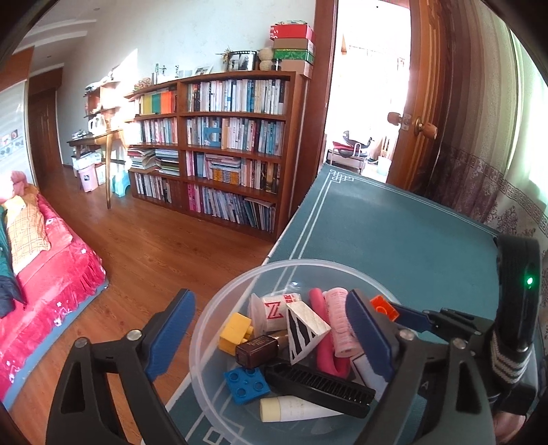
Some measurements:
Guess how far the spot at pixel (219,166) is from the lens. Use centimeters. 136.2 centimeters.
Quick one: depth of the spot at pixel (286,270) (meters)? 0.245 meters.
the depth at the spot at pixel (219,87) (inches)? 41.6 inches.
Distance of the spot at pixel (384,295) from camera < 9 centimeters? No.
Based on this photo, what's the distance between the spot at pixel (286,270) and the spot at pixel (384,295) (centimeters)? 12.2 centimeters.
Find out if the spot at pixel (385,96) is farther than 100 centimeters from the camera Yes.
